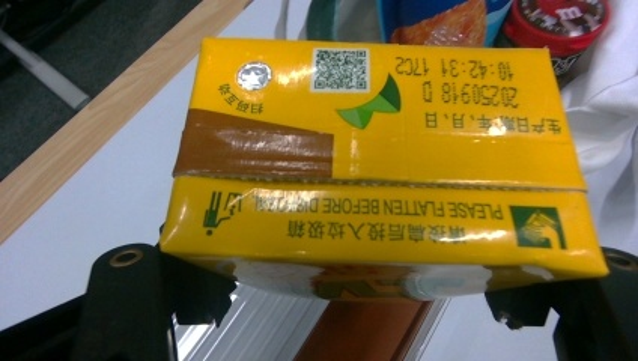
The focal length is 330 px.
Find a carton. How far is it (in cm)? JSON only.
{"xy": [376, 151], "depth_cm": 6.8}
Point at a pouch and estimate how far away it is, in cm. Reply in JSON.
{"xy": [443, 18], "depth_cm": 21.1}
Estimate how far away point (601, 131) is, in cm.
19.2
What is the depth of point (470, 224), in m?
0.063
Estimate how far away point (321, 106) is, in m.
0.072
